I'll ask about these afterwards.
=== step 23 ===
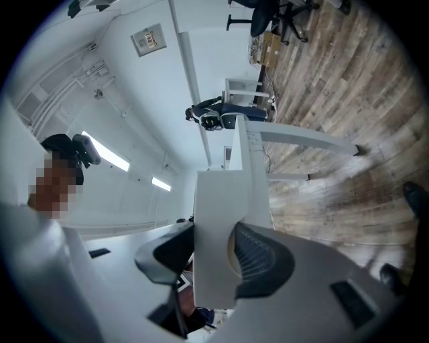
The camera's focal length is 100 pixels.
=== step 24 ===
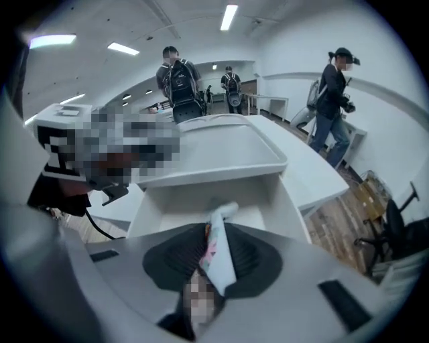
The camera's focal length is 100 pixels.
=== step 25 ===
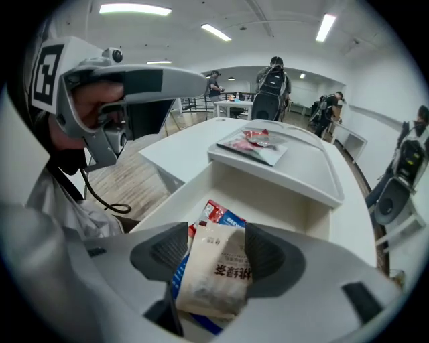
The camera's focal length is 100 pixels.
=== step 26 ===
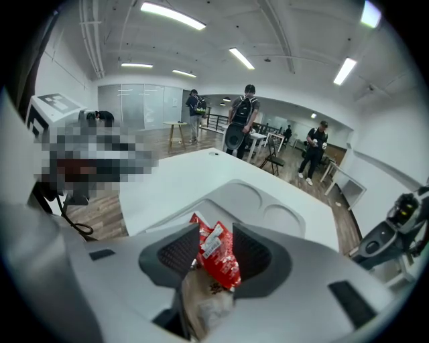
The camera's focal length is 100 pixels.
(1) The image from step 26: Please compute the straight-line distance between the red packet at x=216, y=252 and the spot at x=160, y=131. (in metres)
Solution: around 5.12m
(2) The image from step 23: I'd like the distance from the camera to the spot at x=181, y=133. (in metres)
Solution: around 2.91m
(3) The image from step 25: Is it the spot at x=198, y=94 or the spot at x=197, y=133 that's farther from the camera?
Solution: the spot at x=197, y=133
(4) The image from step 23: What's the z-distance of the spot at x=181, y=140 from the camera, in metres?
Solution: around 3.19m
